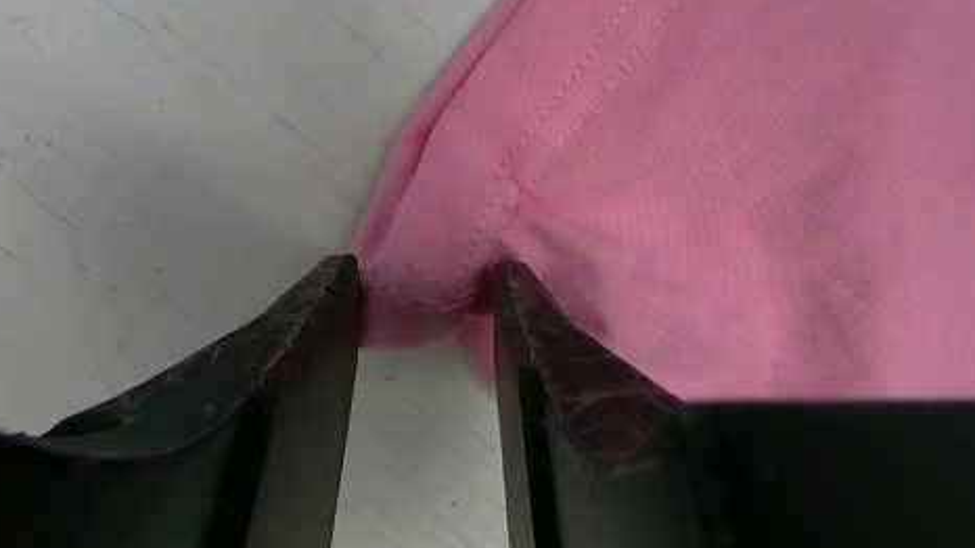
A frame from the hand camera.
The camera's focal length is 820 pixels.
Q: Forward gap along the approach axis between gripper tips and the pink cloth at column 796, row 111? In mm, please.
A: About 24 mm
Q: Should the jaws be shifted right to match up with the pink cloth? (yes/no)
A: Yes
